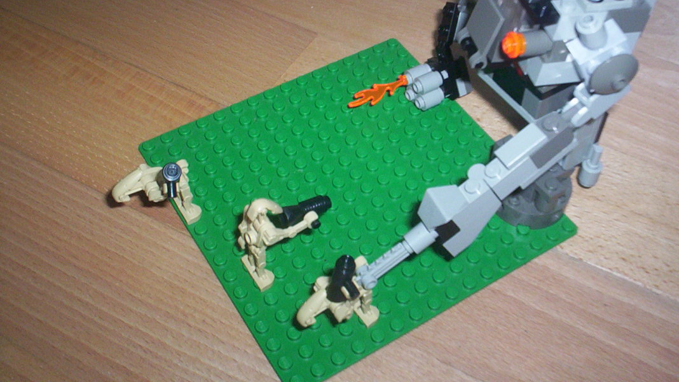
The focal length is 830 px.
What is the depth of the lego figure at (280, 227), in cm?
28.9
